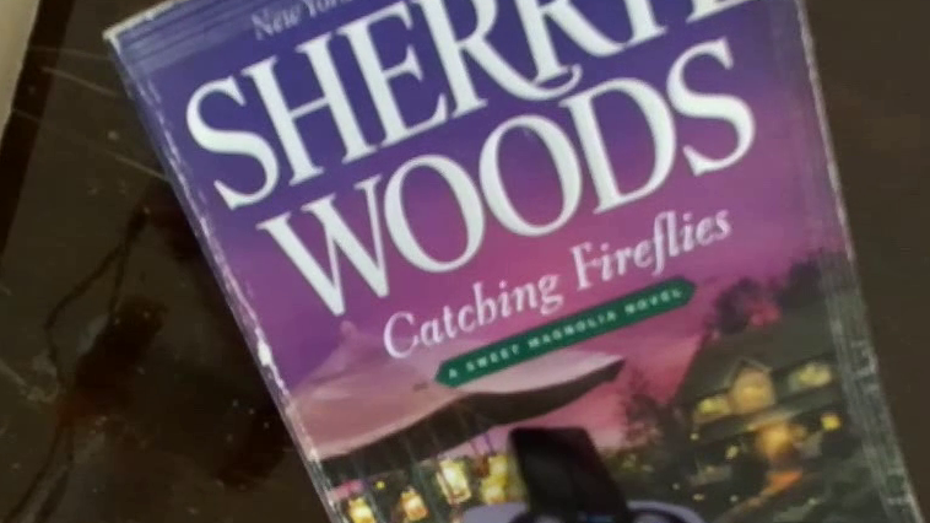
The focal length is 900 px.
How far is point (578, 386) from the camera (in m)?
0.161
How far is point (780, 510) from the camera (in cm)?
17.0
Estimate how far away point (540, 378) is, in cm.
16.1
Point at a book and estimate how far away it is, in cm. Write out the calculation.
Pixel: (485, 117)
Edge pixels: (247, 336), (840, 196)
Apparent size = sqrt((840 - 247)^2 + (336 - 196)^2) = 609 px
Actual size: about 10.2 cm
Distance = focal length * actual size / apparent size = 900 * 10.2 / 609 = 15.1 cm
